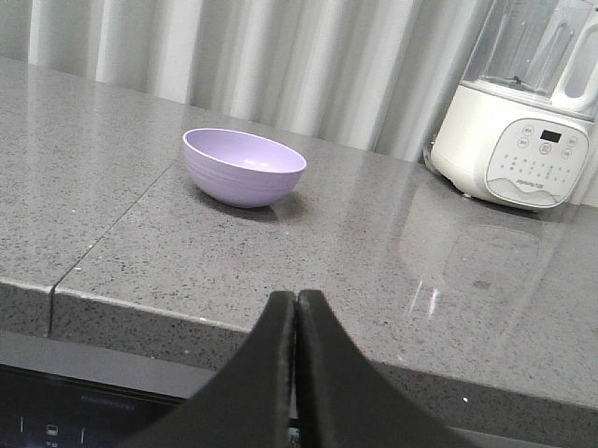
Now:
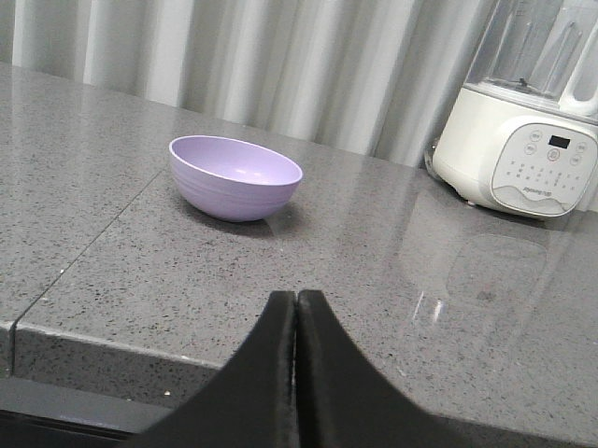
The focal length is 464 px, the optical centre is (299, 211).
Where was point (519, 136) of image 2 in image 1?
[512, 131]
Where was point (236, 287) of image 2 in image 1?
[246, 264]
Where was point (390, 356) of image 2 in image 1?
[385, 323]
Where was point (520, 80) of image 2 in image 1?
[515, 78]
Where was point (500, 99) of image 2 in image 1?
[495, 95]
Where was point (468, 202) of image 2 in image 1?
[464, 194]
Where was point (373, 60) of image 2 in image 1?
[373, 59]
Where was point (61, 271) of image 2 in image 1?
[89, 246]
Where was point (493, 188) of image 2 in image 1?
[488, 180]
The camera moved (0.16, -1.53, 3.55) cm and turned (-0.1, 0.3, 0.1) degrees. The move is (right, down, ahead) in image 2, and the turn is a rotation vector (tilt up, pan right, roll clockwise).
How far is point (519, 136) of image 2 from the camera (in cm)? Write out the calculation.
Same point in image 1: (512, 131)
Lens distortion: small
Corrected for the turn = (512, 131) rotated by (0.1, -0.3, -0.1) degrees = (509, 130)
Disparity in x = 509 - 519 = -10 px
Pixels from centre = 509 - 299 = 210 px
Depth = (focal length * move right - pixels from centre * move ahead) / disparity = (464 * 0.16 - 210 * 3.55) / (-10) = (74.24 - 745.5) / (-10) = -671.26 / (-10) = 67.1 cm
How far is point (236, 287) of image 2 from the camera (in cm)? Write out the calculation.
Same point in image 1: (246, 264)
Lens distortion: small
Corrected for the turn = (246, 264) rotated by (0.1, -0.3, -0.1) degrees = (244, 263)
Disparity in y = 263 - 287 = -24 px
Pixels from centre = 263 - 211 = 52 px
Depth = (focal length * move down - pixels from centre * move ahead) / disparity = (464 * (-1.53) - 52 * 3.55) / (-24) = (-709.92 - 184.6) / (-24) = -894.52 / (-24) = 37.3 cm
